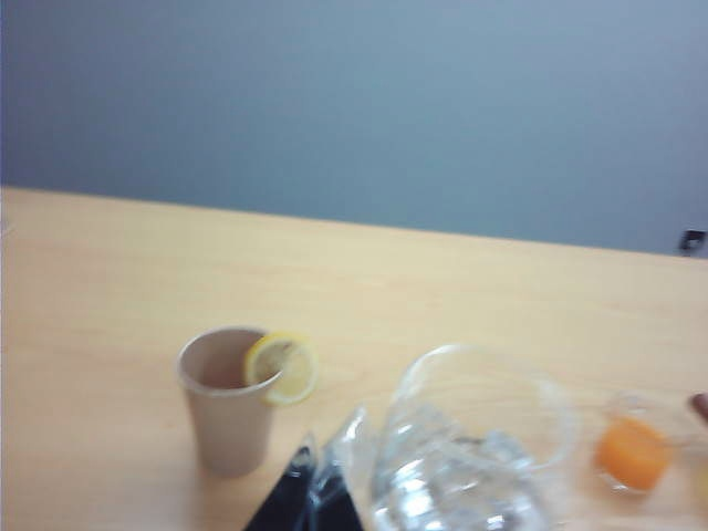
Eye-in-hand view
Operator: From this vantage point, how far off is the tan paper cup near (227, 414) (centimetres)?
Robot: 33 cm.
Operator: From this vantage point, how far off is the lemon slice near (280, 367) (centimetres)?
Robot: 34 cm.
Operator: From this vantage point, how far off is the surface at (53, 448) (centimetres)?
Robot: 37 cm.
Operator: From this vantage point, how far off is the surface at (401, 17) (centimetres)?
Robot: 155 cm.
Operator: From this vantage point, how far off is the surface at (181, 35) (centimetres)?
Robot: 156 cm.
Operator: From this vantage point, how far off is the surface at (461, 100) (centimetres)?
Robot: 168 cm.
